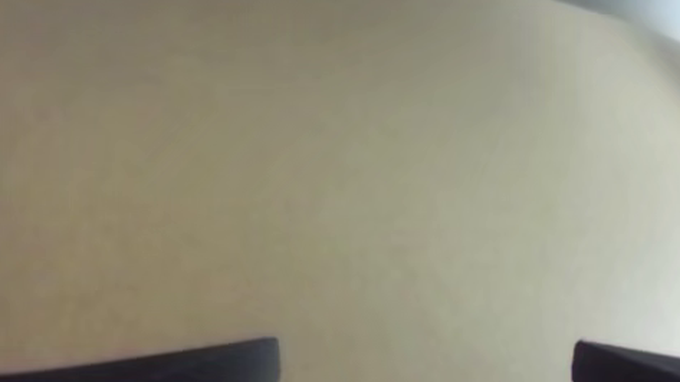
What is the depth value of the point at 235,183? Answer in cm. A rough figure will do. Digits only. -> 32
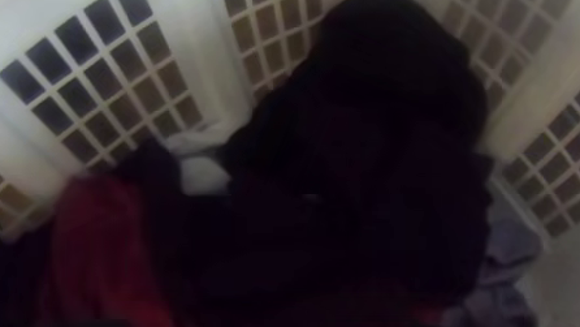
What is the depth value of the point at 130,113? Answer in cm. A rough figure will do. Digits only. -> 31
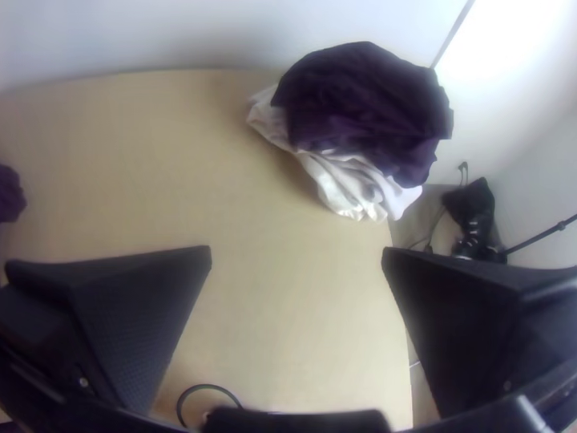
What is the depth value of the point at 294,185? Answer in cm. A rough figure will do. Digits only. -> 46
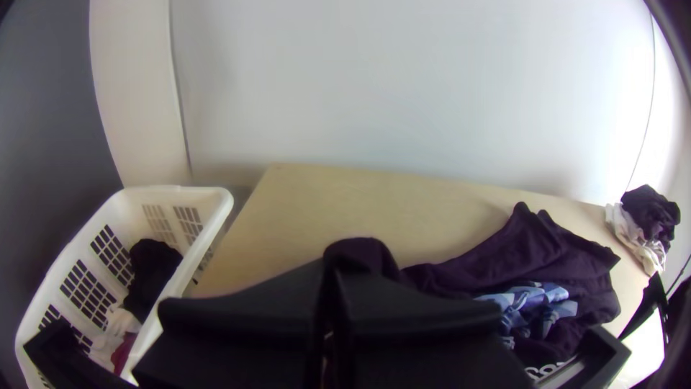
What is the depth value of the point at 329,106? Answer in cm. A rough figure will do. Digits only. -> 58
